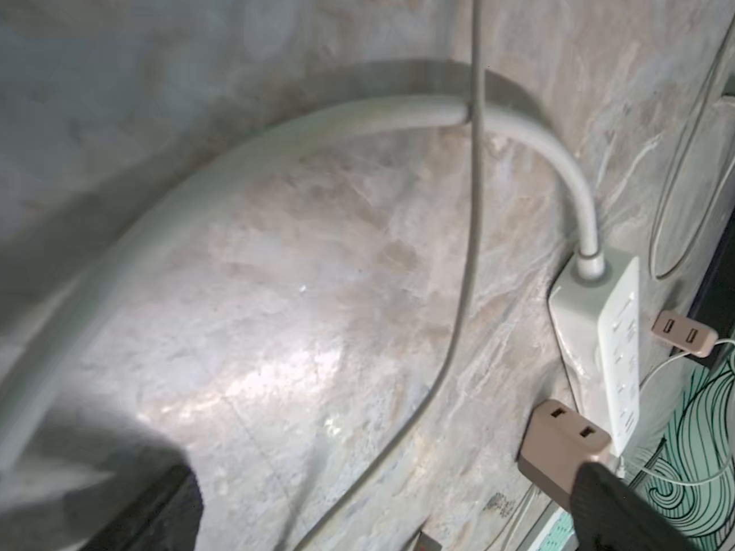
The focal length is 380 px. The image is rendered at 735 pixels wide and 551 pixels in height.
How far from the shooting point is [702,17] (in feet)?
0.608

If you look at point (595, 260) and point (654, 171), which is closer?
point (595, 260)

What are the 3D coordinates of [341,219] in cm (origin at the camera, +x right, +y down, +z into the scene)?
(-0.7, -1.4, 10.1)

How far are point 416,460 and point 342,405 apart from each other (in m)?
0.063

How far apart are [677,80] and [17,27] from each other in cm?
26.1

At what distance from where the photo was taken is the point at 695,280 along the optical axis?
39.2 centimetres

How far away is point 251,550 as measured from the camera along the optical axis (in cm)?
12.7

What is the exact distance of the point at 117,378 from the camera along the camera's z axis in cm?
8.3

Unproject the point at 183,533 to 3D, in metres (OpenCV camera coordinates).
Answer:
(-0.042, 0.055, 0.090)

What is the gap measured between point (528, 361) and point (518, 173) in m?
0.107

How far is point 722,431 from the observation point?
692 mm

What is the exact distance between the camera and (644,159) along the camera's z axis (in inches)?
7.98

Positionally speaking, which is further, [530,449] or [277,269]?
[530,449]

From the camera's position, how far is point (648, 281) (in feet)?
0.937

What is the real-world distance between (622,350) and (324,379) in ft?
0.590

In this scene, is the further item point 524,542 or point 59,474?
point 524,542

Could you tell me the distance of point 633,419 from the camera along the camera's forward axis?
0.295 metres

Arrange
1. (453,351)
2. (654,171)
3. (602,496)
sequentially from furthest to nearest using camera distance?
(654,171) → (453,351) → (602,496)

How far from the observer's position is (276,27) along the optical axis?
76 mm

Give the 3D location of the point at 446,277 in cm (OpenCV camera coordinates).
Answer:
(2.8, 0.1, 13.6)

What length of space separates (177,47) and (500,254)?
12.4 cm

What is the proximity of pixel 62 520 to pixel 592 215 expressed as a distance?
0.607 feet

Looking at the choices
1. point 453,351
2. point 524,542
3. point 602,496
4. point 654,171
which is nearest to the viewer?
point 602,496
